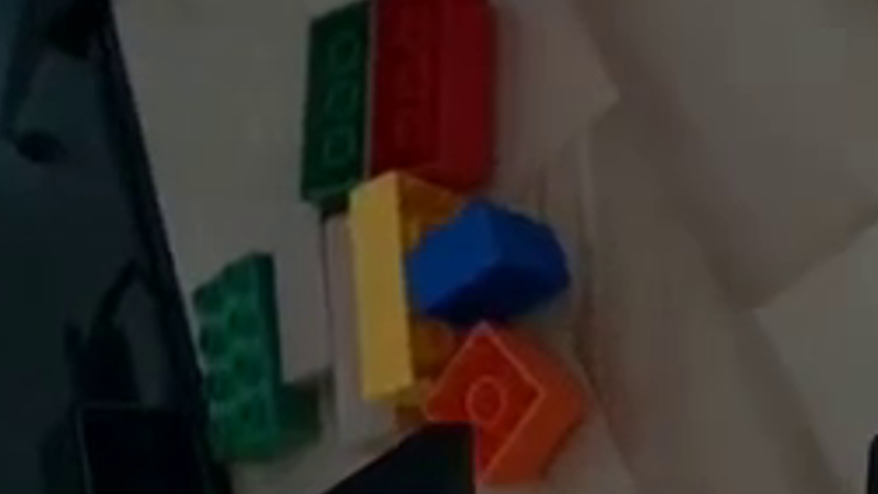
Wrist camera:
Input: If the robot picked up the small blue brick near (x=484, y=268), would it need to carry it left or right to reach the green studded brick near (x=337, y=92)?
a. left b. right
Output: a
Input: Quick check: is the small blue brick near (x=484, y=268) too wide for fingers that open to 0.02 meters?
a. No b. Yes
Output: b
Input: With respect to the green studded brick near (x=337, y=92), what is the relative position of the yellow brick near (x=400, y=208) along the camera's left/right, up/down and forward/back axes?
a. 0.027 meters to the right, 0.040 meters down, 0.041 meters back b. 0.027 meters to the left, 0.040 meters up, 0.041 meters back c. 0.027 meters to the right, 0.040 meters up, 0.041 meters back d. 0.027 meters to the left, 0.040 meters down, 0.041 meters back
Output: a
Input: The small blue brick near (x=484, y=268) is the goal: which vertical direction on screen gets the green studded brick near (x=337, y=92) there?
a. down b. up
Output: a
